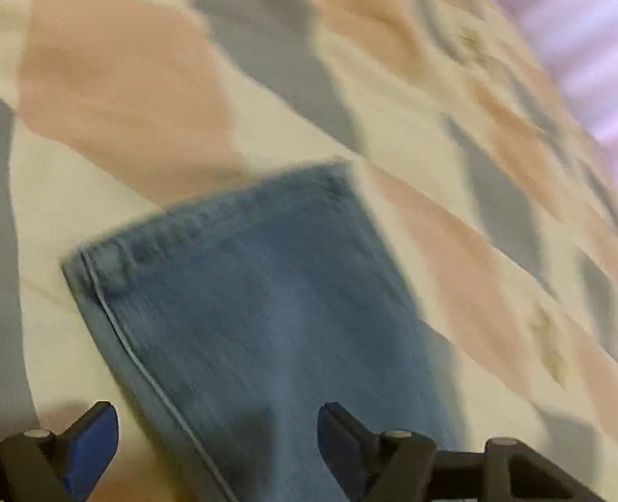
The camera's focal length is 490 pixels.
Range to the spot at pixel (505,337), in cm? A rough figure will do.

38 cm or so.

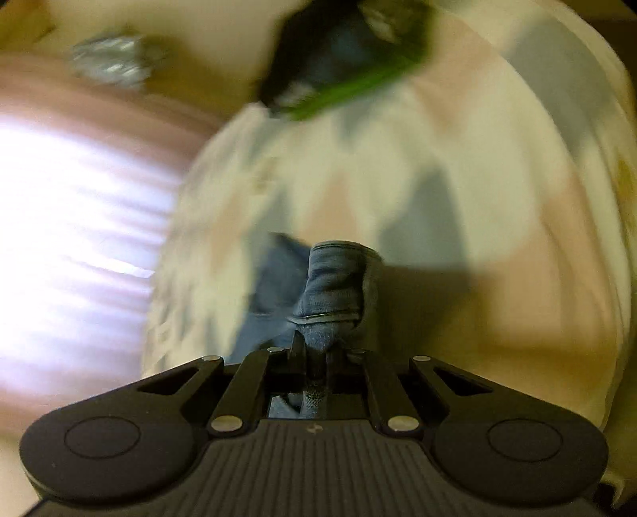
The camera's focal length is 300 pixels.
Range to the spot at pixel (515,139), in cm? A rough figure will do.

20 cm or so.

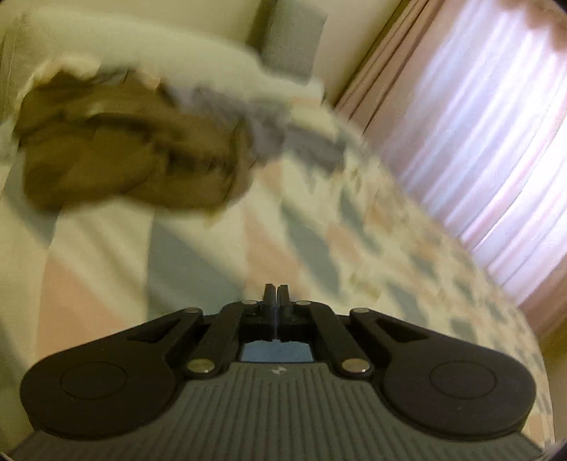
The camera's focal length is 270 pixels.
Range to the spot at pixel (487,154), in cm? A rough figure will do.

138 cm or so.

